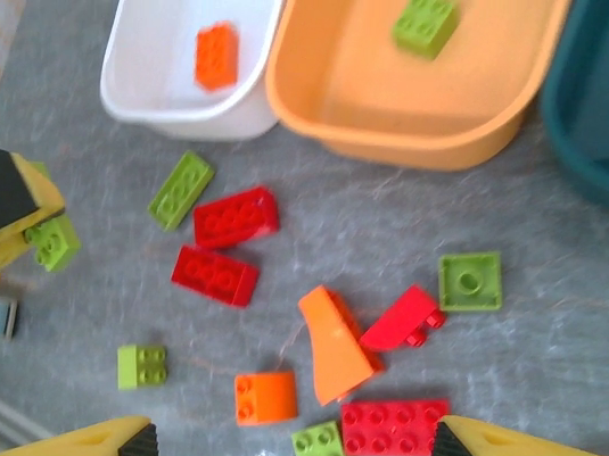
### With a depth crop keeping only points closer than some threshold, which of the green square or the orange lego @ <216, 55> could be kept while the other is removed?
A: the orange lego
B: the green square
B: the green square

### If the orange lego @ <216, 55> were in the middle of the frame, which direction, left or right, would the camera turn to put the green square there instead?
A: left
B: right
B: right

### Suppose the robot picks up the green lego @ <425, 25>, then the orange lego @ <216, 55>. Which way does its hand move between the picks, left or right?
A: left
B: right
A: left

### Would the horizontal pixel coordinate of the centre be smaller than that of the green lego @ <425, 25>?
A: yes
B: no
A: yes

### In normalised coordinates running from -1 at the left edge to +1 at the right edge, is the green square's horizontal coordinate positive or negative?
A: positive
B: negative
A: positive

